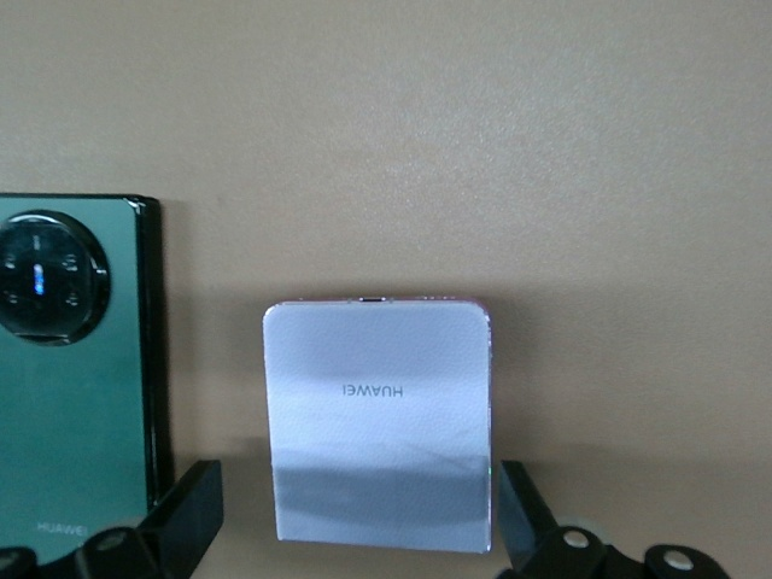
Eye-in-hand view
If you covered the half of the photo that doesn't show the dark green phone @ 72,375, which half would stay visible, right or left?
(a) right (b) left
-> (b)
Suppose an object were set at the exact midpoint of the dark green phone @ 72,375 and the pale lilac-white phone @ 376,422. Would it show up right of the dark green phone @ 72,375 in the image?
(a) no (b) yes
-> (b)
